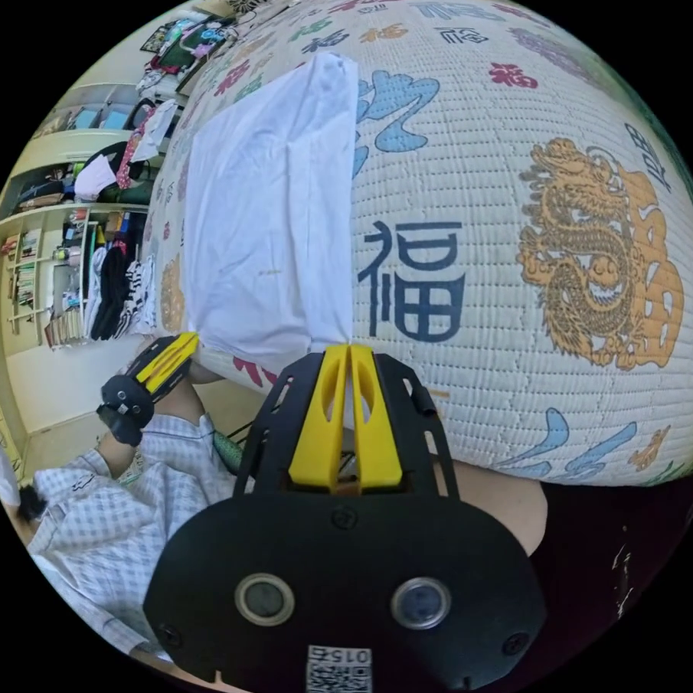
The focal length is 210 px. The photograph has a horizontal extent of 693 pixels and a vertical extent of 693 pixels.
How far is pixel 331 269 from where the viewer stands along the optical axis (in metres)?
0.178

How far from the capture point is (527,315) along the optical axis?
4.36 inches

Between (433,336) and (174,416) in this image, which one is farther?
(174,416)

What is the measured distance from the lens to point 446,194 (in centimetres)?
12.2

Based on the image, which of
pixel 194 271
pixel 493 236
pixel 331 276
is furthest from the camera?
pixel 194 271

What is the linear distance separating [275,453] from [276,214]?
0.741 feet

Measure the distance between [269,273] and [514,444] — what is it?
27.6cm

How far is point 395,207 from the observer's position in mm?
142

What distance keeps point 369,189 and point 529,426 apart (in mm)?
221

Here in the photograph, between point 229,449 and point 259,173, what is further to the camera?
point 229,449

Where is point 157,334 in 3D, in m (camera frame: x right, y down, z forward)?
(-0.573, -0.040, 0.500)

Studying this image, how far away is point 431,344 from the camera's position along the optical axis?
14.9 centimetres

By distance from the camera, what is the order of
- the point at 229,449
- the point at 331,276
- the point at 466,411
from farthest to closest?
the point at 229,449 → the point at 331,276 → the point at 466,411

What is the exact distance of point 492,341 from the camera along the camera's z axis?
126mm

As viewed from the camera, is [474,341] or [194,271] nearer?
[474,341]

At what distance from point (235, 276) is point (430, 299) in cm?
22.8

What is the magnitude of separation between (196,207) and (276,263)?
0.841 ft

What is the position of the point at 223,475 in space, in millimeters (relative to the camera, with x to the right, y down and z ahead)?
(-257, 266, 355)

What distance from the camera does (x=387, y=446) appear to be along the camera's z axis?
67mm

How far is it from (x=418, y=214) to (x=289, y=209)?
0.127m

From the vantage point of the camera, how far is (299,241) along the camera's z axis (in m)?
0.184

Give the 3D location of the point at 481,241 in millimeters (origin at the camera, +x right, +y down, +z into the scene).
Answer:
(91, -71, 119)

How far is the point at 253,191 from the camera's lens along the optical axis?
208 millimetres
